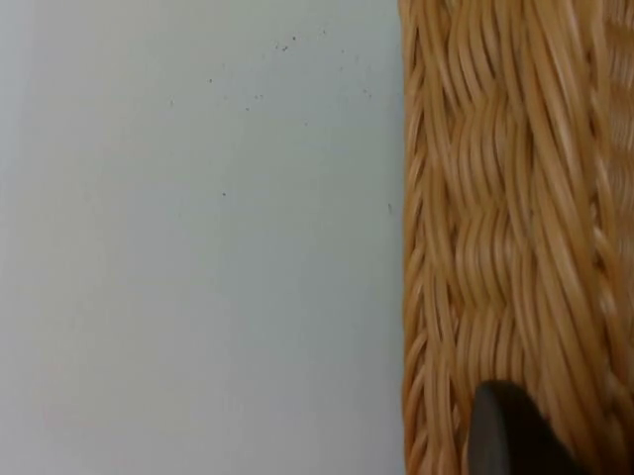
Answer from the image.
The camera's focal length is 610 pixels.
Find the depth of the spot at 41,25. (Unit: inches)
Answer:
8.0 inches.
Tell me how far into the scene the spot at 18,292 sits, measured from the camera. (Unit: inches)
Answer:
7.7 inches.
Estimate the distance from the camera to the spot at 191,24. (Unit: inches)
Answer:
9.1 inches.
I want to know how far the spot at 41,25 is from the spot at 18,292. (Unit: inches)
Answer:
3.5 inches.
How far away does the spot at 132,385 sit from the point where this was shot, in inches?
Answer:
8.2 inches.
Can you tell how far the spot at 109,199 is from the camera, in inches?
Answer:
8.3 inches.
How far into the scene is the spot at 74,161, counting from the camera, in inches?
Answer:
8.1 inches.
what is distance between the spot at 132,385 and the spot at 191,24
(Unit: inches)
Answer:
5.3 inches.
